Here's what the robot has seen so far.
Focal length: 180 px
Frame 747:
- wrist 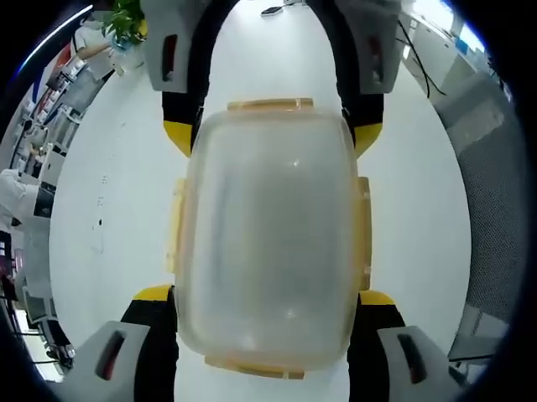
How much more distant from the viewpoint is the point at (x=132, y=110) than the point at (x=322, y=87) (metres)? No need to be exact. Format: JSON {"value_m": 0.08}
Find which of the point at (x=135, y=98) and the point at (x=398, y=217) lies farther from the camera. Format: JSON {"value": "point at (x=135, y=98)"}
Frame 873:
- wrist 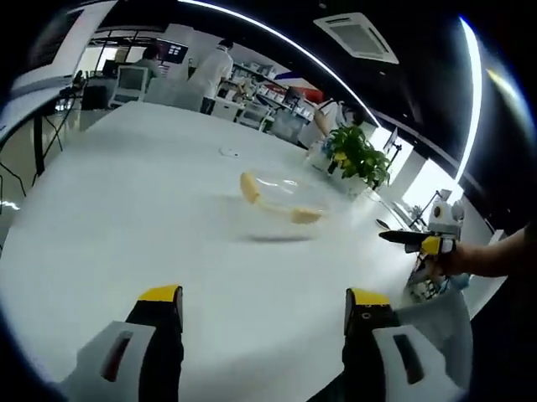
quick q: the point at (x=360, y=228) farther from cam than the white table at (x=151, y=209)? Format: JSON {"value": true}
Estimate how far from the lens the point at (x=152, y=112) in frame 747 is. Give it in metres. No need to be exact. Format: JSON {"value_m": 0.25}
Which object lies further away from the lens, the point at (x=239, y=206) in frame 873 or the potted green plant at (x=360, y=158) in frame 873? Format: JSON {"value": "potted green plant at (x=360, y=158) in frame 873"}
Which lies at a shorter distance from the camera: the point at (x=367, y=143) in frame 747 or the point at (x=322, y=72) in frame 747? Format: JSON {"value": "point at (x=367, y=143) in frame 747"}
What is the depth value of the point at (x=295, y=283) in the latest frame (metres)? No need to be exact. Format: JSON {"value_m": 0.25}
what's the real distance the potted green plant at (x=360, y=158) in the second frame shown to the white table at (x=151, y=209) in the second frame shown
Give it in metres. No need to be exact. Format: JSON {"value_m": 0.82}
